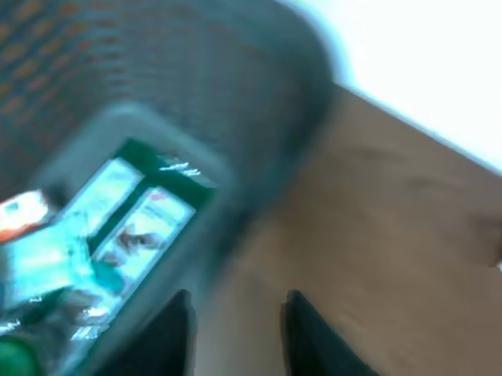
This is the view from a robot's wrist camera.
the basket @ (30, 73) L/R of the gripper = left
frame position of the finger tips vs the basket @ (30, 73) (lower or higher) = lower
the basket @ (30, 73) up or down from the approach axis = up
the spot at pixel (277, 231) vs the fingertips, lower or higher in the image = higher
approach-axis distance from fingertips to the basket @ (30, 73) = 11 inches
